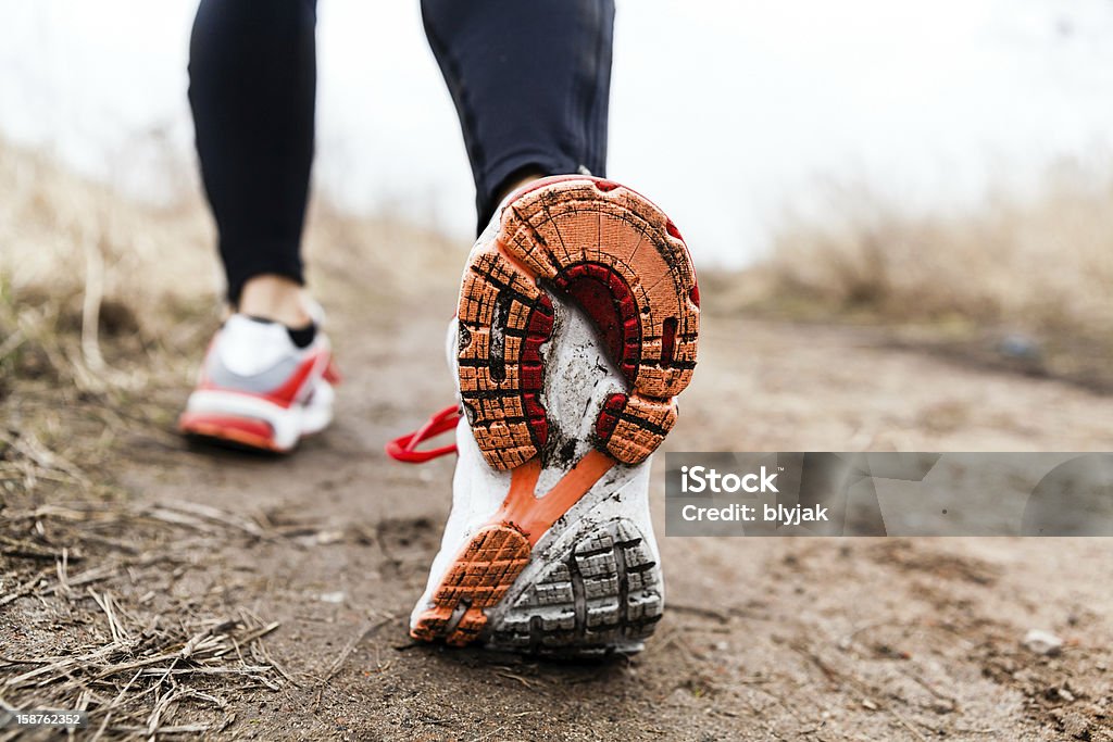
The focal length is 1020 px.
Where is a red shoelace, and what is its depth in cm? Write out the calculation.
Pixel: (422, 435)
Edges: (395, 460), (459, 416)
Size in the image = √((459 − 395)² + (460 − 416)²) = 78 px
Physical size ≈ 3.3 cm
Distance = focal length × physical size ÷ size in the image = 1020 × 3.3 ÷ 78 = 43.2 cm
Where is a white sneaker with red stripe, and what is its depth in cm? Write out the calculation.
Pixel: (561, 423)
Edges: (527, 650), (595, 179)
Size in the image = √((595 − 527)² + (650 − 179)²) = 476 px
Physical size ≈ 17.7 cm
Distance = focal length × physical size ÷ size in the image = 1020 × 17.7 ÷ 476 = 37.9 cm
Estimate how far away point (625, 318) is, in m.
0.374
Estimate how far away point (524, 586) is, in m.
0.381
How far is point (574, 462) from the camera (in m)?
0.384
